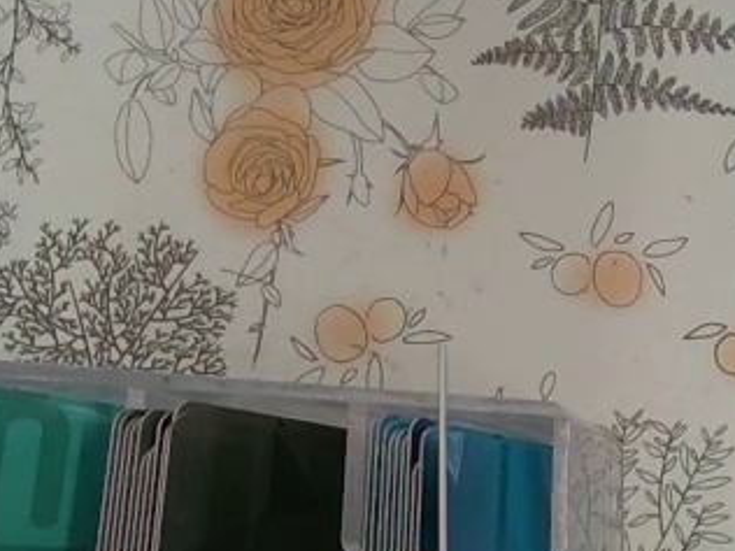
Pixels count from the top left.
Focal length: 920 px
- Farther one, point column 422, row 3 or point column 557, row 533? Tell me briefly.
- It would be point column 422, row 3.
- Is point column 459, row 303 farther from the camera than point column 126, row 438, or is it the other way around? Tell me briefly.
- It's point column 459, row 303.
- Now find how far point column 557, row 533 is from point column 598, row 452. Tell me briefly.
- Around 45 millimetres.
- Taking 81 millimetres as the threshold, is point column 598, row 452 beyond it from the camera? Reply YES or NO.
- YES.
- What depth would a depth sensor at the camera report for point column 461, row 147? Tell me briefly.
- About 209 millimetres.
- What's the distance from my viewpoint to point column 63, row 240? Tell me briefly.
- Roughly 208 millimetres from the viewpoint.
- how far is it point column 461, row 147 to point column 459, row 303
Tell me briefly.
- Looks like 37 millimetres.
